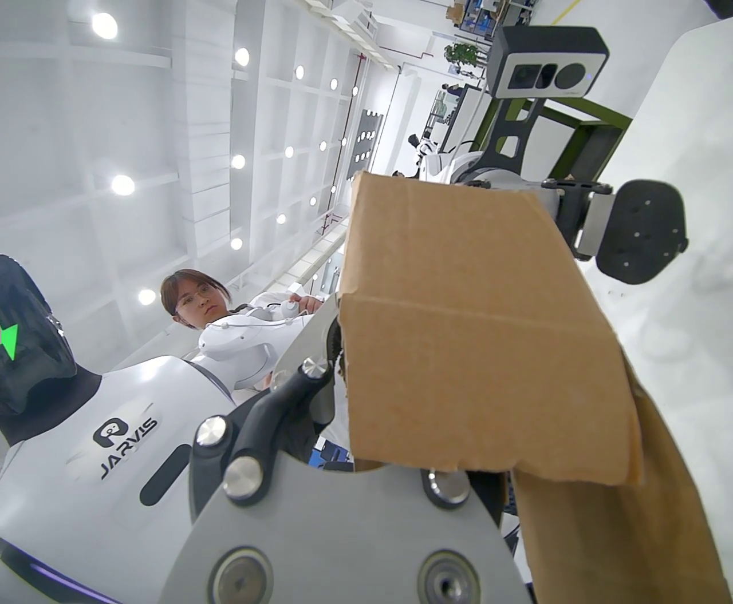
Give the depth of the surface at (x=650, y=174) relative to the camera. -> Roughly 0.315 m from the viewpoint.
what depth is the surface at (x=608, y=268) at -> Around 0.158 m.
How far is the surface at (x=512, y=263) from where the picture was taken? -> 0.074 m, roughly.
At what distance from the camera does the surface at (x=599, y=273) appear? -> Its depth is about 0.359 m.
